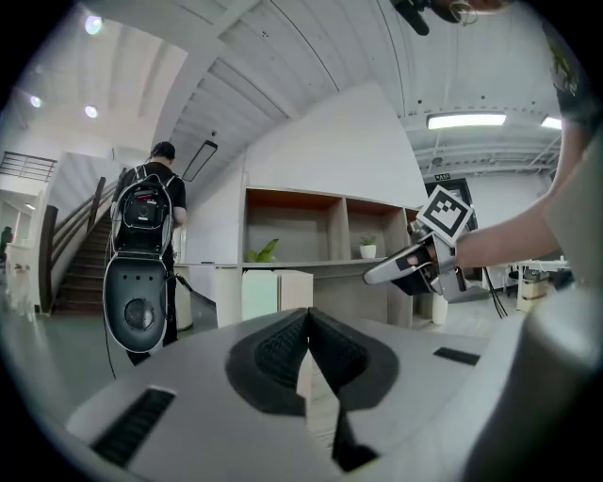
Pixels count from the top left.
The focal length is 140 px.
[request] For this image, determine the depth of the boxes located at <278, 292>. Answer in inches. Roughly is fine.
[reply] 9 in
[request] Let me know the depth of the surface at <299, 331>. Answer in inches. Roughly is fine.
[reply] 4 in
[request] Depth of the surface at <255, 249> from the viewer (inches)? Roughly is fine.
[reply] 19 in
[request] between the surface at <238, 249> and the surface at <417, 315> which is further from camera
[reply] the surface at <417, 315>
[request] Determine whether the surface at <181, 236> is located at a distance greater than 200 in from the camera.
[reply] no
